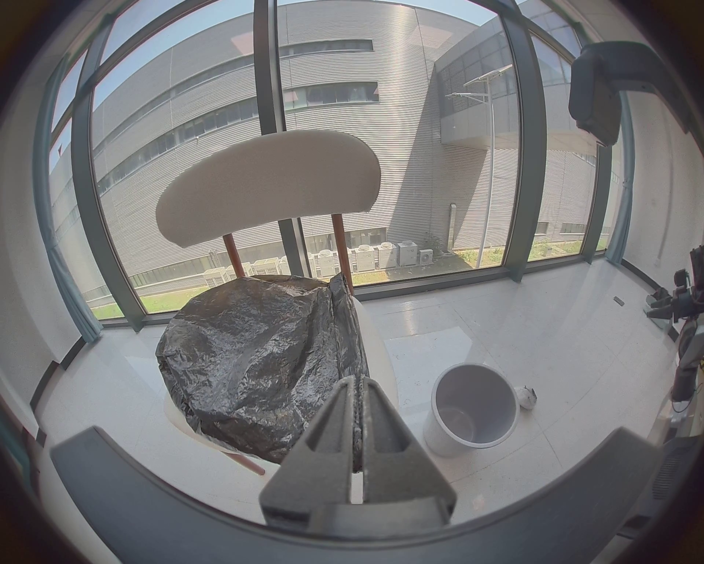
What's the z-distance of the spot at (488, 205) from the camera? 0.959 m.
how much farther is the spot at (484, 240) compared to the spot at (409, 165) 0.250 m.
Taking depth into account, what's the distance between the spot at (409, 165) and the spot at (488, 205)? 0.580 m.
